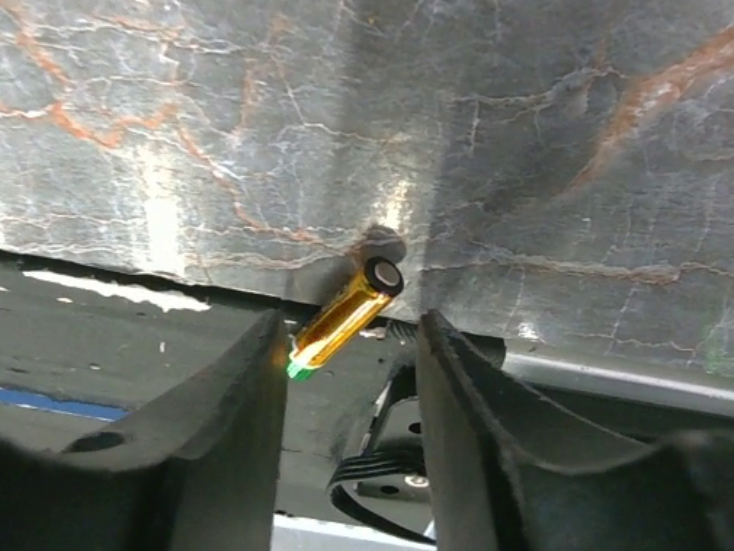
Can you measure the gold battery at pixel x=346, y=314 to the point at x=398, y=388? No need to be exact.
4 centimeters
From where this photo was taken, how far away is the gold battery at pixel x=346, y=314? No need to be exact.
14 centimeters
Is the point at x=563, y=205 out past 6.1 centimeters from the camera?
Yes
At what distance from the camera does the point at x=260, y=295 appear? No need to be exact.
15 centimeters
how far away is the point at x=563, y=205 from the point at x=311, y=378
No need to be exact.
9 centimeters
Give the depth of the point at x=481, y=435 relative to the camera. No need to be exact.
8 centimeters
